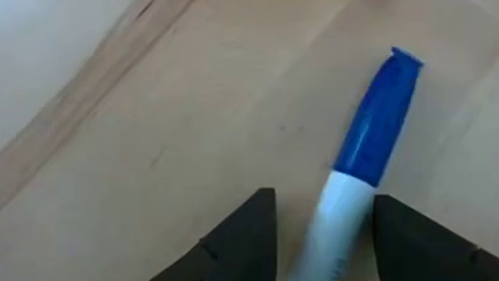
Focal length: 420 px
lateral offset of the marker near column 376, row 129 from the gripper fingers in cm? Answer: 1.0 cm to the right
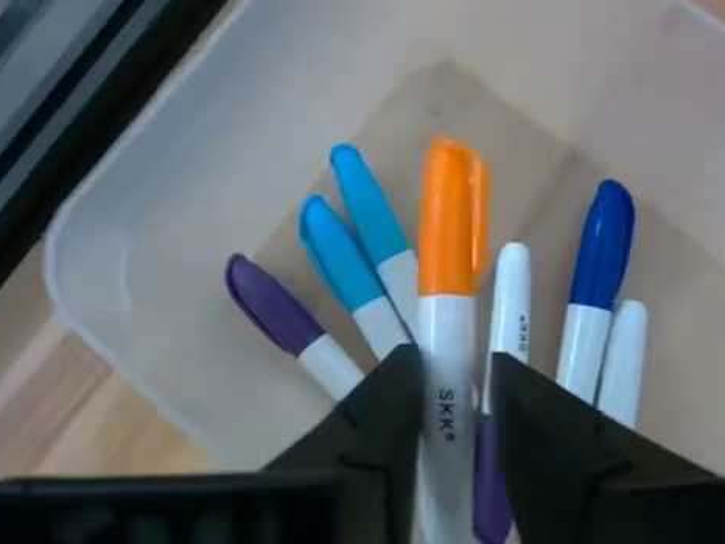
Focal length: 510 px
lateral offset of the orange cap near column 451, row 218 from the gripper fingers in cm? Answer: 0.1 cm to the left
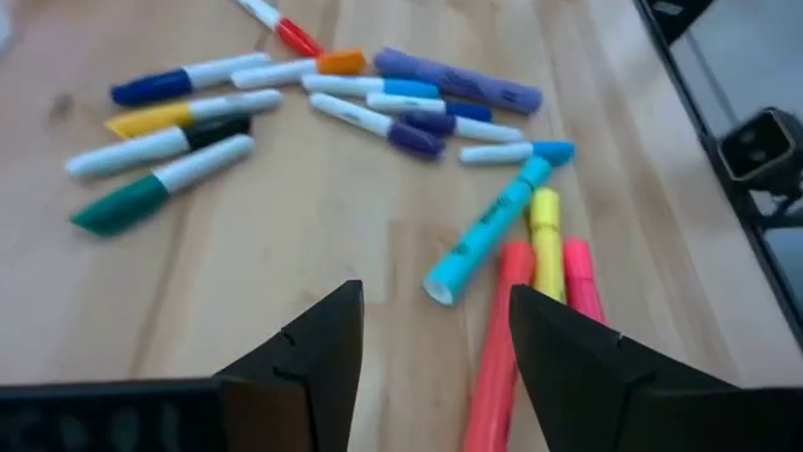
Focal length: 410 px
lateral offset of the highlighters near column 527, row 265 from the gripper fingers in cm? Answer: 5.3 cm to the right
